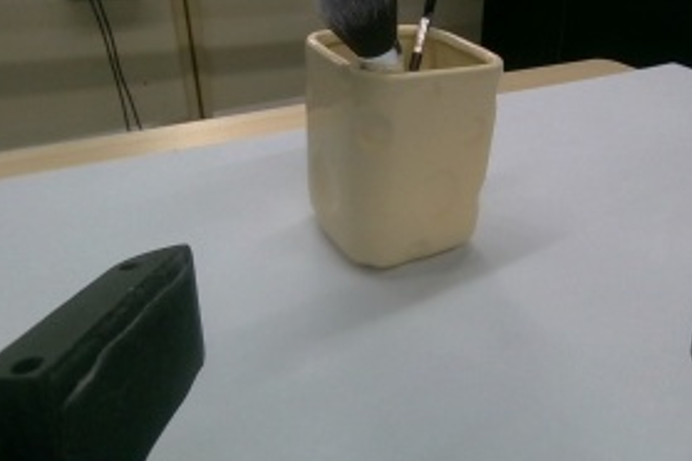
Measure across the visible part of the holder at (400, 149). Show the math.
Actual size ≈ 9.4 cm
Opposite edges: (308, 147), (487, 147)
Size in pixels = 487 − 308 = 179 px
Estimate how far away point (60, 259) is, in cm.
28.5
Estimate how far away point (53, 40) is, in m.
1.186
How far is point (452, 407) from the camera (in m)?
0.222
